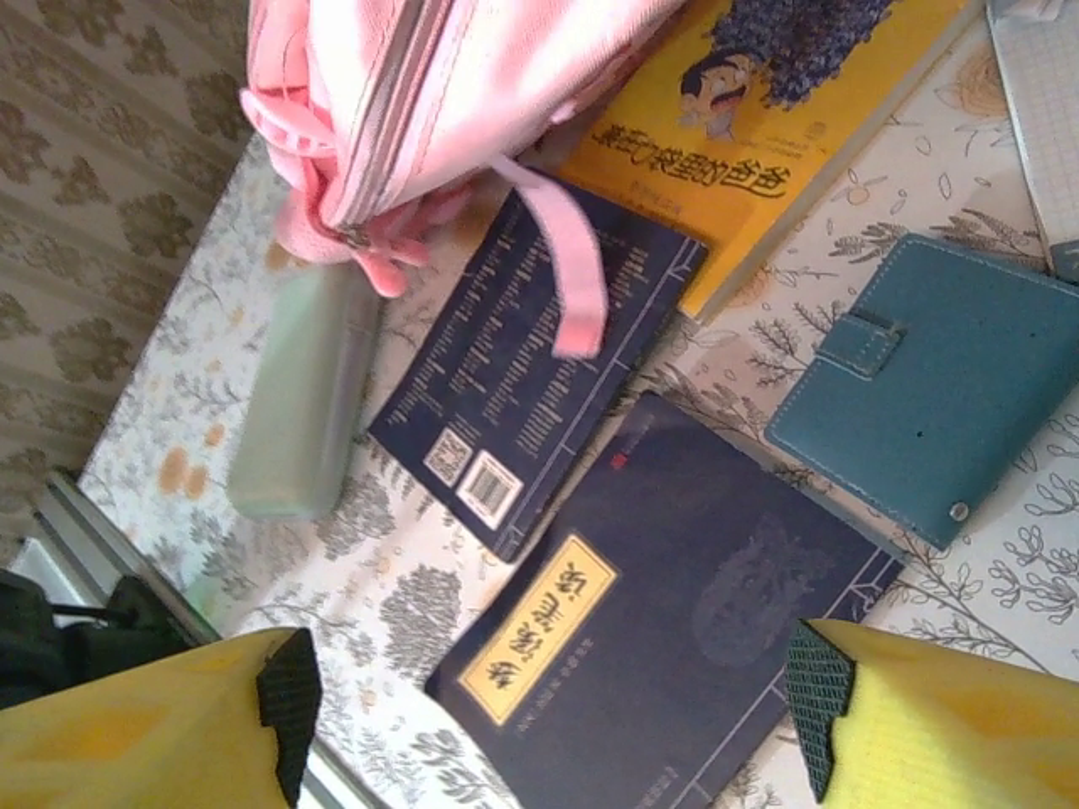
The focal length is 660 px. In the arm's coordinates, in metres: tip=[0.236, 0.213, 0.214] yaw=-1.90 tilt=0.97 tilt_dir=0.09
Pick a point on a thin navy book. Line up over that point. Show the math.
Thin navy book: pixel (616, 681)
Spot straight below the gripper: (814, 673)
Offset right in the picture ≈ -0.083 m
Offset up in the picture ≈ 0.000 m
Picture right, in the arm's axes = (cos(yaw), sin(yaw)) = (cos(-1.90), sin(-1.90)) = (-0.323, -0.946)
Picture up, in the arm's axes = (-sin(yaw), cos(yaw)) = (0.946, -0.323)
Move = offset right * picture right + offset up * picture up = -0.083 * (-0.323, -0.946) + 0.000 * (0.946, -0.323) = (0.027, 0.079) m
Target = tip + move = (0.236, 0.213) + (0.027, 0.079) = (0.263, 0.292) m
Distance to move = sqrt(0.027^2 + 0.079^2) = 0.083 m
Lined up to begin with (within 0.02 m)? 0.083 >= 0.02, so no
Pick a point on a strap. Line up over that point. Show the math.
Strap: pixel (563, 223)
Spot straight below the gripper: (814, 673)
Offset right in the picture ≈ -0.070 m
Offset up in the picture ≈ 0.202 m
Picture right, in the arm's axes = (cos(yaw), sin(yaw)) = (cos(-1.90), sin(-1.90)) = (-0.323, -0.946)
Picture up, in the arm's axes = (-sin(yaw), cos(yaw)) = (0.946, -0.323)
Move = offset right * picture right + offset up * picture up = -0.070 * (-0.323, -0.946) + 0.202 * (0.946, -0.323) = (0.214, 0.001) m
Target = tip + move = (0.236, 0.213) + (0.214, 0.001) = (0.450, 0.214) m
Distance to move = sqrt(0.214^2 + 0.001^2) = 0.214 m
Lined up to begin with (within 0.02 m)? 0.214 >= 0.02, so no
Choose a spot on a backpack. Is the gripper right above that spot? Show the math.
Backpack: pixel (376, 167)
Spot straight below the gripper: (814, 673)
Offset right in the picture ≈ -0.104 m
Offset up in the picture ≈ 0.184 m
Picture right, in the arm's axes = (cos(yaw), sin(yaw)) = (cos(-1.90), sin(-1.90)) = (-0.323, -0.946)
Picture up, in the arm's axes = (-sin(yaw), cos(yaw)) = (0.946, -0.323)
Move = offset right * picture right + offset up * picture up = -0.104 * (-0.323, -0.946) + 0.184 * (0.946, -0.323) = (0.208, 0.039) m
Target = tip + move = (0.236, 0.213) + (0.208, 0.039) = (0.444, 0.252) m
Distance to move = sqrt(0.208^2 + 0.039^2) = 0.212 m
Lined up (within 0.02 m)? 0.212 >= 0.02, so no
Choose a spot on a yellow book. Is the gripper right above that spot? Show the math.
Yellow book: pixel (687, 147)
Spot straight below the gripper: (814, 673)
Offset right in the picture ≈ -0.017 m
Offset up in the picture ≈ 0.257 m
Picture right, in the arm's axes = (cos(yaw), sin(yaw)) = (cos(-1.90), sin(-1.90)) = (-0.323, -0.946)
Picture up, in the arm's axes = (-sin(yaw), cos(yaw)) = (0.946, -0.323)
Move = offset right * picture right + offset up * picture up = -0.017 * (-0.323, -0.946) + 0.257 * (0.946, -0.323) = (0.249, -0.067) m
Target = tip + move = (0.236, 0.213) + (0.249, -0.067) = (0.485, 0.146) m
Distance to move = sqrt(0.249^2 + (-0.067)^2) = 0.258 m
Lined up (within 0.02 m)? 0.258 >= 0.02, so no
